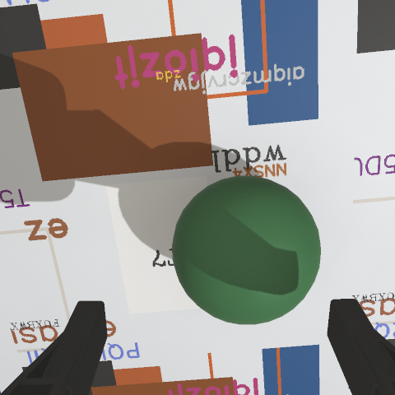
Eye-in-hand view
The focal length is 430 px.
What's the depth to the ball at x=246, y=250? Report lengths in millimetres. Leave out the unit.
139
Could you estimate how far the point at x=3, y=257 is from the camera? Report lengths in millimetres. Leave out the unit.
202
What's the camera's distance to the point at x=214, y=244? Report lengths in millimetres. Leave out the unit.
142
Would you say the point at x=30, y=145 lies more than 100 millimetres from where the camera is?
Yes
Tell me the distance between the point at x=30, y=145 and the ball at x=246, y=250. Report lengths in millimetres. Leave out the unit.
105
